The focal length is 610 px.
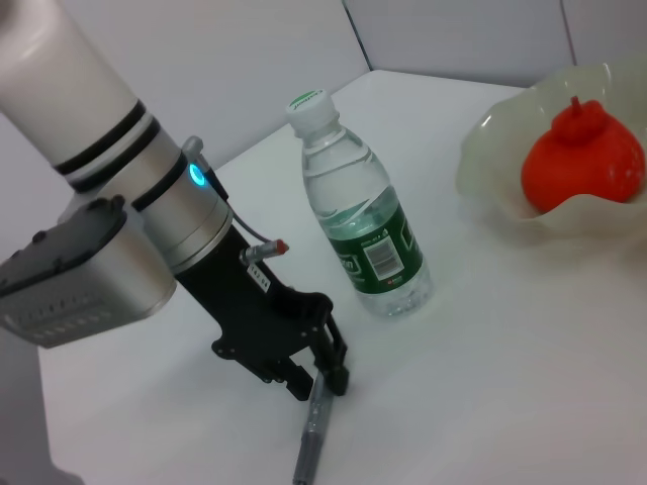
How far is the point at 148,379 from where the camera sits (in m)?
0.55

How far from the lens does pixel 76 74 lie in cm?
29.0

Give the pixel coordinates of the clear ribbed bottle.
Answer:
(361, 235)

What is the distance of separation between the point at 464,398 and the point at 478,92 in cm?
45.8

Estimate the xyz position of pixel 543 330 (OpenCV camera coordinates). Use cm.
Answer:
(13.9, 5.7, 40.3)

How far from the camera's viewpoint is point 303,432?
0.41 meters

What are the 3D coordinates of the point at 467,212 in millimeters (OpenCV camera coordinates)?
(123, -28, 547)

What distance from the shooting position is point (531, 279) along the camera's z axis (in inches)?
17.55

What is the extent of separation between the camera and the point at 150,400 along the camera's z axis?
0.53 metres

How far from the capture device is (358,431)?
0.40 meters

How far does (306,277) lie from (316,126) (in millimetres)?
207

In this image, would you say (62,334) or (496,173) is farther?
(496,173)

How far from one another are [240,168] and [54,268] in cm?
62.0

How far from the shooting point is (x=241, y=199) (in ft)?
2.58

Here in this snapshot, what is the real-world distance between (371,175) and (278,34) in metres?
0.55

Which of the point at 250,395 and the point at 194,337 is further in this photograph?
the point at 194,337

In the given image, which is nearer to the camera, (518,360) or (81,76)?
(81,76)

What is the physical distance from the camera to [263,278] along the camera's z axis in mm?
376
